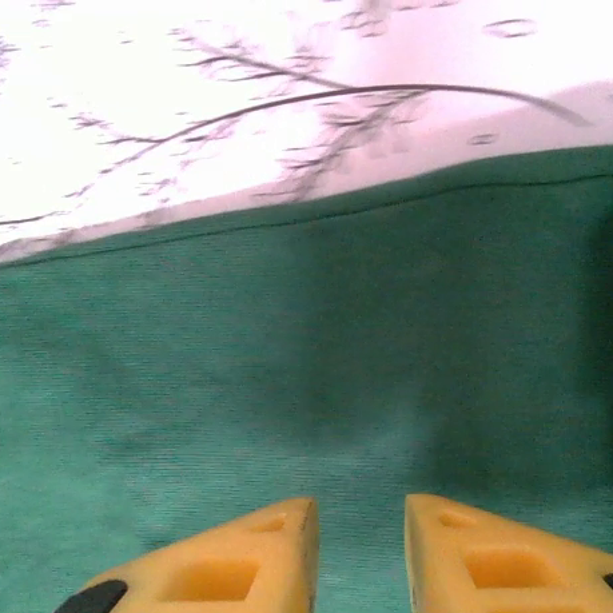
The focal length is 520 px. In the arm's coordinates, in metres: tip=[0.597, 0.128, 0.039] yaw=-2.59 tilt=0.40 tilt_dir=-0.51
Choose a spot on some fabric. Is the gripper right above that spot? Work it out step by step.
Fabric: pixel (86, 119)
Spot straight below the gripper: (377, 482)
Error right in the image ≈ -0.061 m
Error up in the image ≈ 0.079 m
Image right, in the arm's axes = (cos(yaw), sin(yaw)) = (cos(-2.59), sin(-2.59)) = (-0.852, -0.524)
Image up, in the arm's axes = (-sin(yaw), cos(yaw)) = (0.524, -0.852)
Move = error right × image right + error up × image up = -0.061 × (-0.852, -0.524) + 0.079 × (0.524, -0.852) = (0.093, -0.035) m
Target = tip + move = (0.597, 0.128) + (0.093, -0.035) = (0.690, 0.093) m
Distance to move = √(0.093² + (-0.035)²) = 0.099 m
Lined up (within 0.02 m)? 0.099 ≥ 0.02, so no
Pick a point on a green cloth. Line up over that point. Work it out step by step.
Green cloth: pixel (533, 339)
Spot straight below the gripper: (377, 482)
Error right in the image ≈ 0.031 m
Error up in the image ≈ 0.031 m
Image right, in the arm's axes = (cos(yaw), sin(yaw)) = (cos(-2.59), sin(-2.59)) = (-0.852, -0.524)
Image up, in the arm's axes = (-sin(yaw), cos(yaw)) = (0.524, -0.852)
Move = error right × image right + error up × image up = 0.031 × (-0.852, -0.524) + 0.031 × (0.524, -0.852) = (-0.010, -0.043) m
Target = tip + move = (0.597, 0.128) + (-0.010, -0.043) = (0.587, 0.085) m
Distance to move = √((-0.010)² + (-0.043)²) = 0.044 m
Lined up before moving (within 0.02 m)? 0.044 ≥ 0.02, so no
